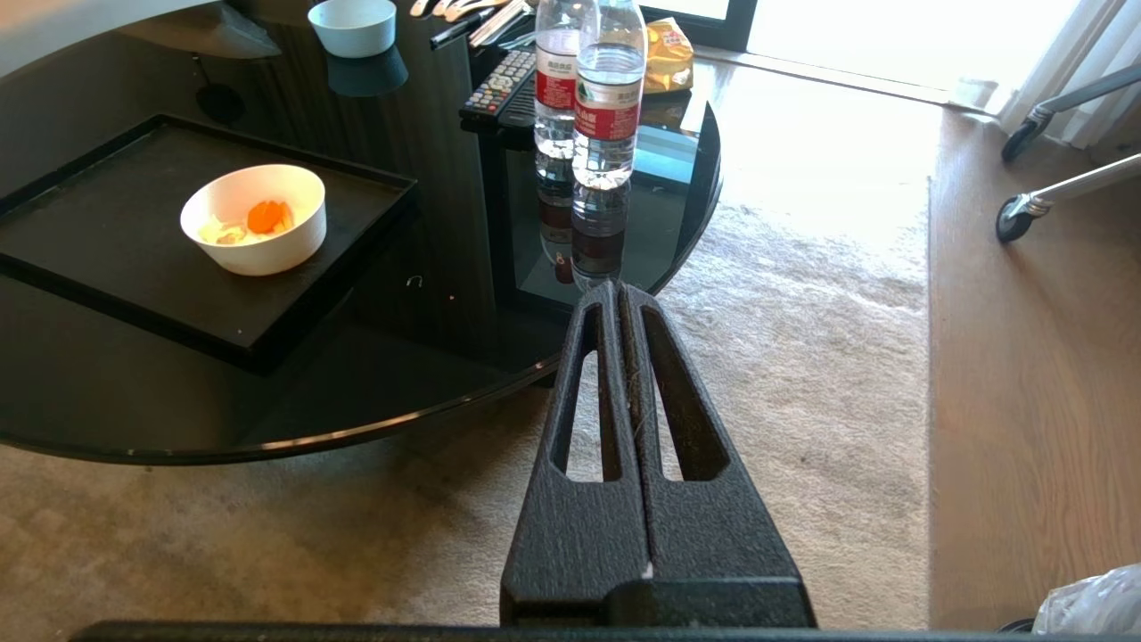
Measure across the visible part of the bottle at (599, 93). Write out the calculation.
Actual size ≈ 6.1 cm
Edge pixels: (576, 92), (641, 95)
Apparent size = √((641 − 576)² + (95 − 92)²) = 65 px
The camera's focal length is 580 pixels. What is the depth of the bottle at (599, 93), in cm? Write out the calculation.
Distance = focal length × actual size ÷ apparent size = 580 × 6.1 ÷ 65 = 54.4 cm
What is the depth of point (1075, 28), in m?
1.366
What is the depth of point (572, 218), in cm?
58.7
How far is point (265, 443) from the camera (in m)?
0.402
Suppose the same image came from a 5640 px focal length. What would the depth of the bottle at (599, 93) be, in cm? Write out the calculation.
Distance = focal length × actual size ÷ apparent size = 5640 × 6.1 ÷ 65 = 529.3 cm
